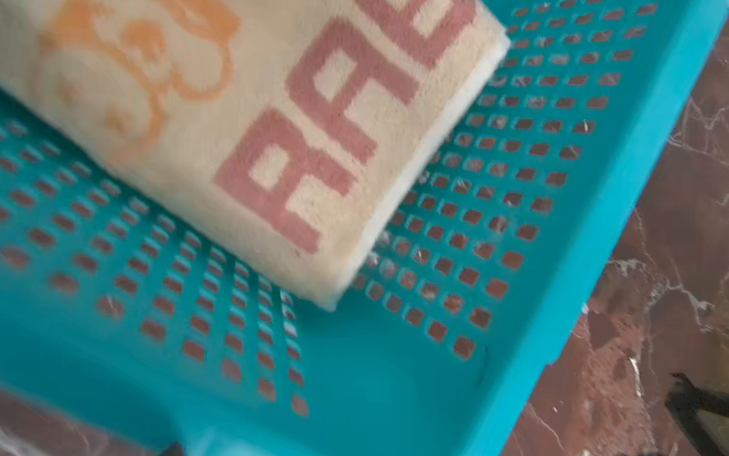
So how far away from us is the spot at (x=530, y=331) in this picture in cm? Number only.
13.6
So how far away from us is the spot at (x=83, y=188) in this picture in cm? Number only.
15.8
So how far away from us is the folded striped RABBIT towel at (x=252, y=44) in this picture in cm? Number only.
17.0
So how far away from us is the spot at (x=476, y=453) in this picture in cm? Number only.
12.7
So how far away from us is the spot at (x=125, y=166) in this picture in cm? Number only.
16.4
